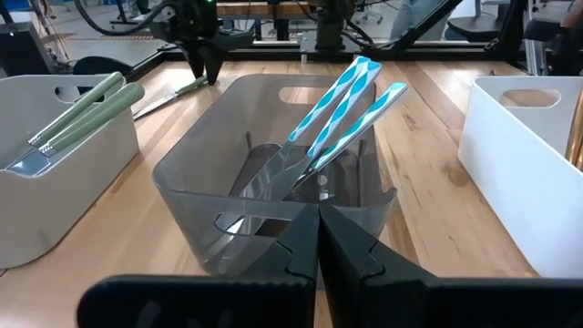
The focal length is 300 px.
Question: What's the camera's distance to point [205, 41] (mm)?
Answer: 449 millimeters

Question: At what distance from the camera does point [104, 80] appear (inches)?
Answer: 11.7 inches

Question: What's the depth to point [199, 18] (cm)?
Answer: 43.4 centimeters

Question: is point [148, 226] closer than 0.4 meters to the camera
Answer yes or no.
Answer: yes

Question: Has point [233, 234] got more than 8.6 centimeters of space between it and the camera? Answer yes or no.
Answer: yes

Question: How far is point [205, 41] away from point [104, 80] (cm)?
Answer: 19.4 centimeters

